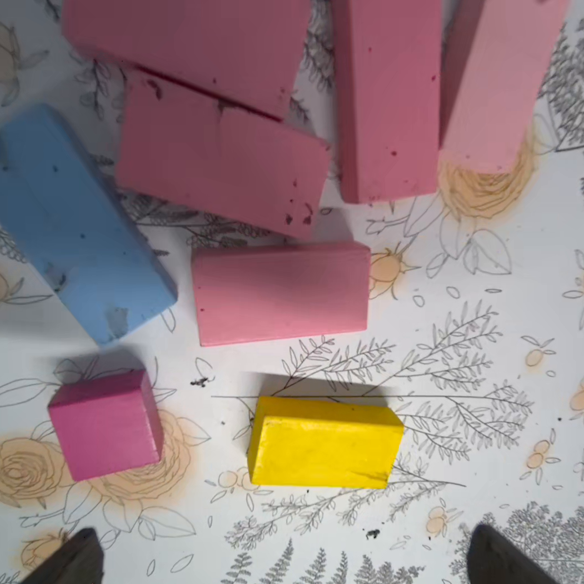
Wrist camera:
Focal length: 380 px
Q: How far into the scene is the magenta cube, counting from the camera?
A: I'd estimate 12.7cm.
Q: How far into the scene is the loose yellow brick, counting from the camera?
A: I'd estimate 14.8cm.
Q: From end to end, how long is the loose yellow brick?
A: 6.2cm or so.
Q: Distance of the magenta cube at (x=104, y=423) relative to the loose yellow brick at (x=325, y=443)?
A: My estimate is 8.1cm.
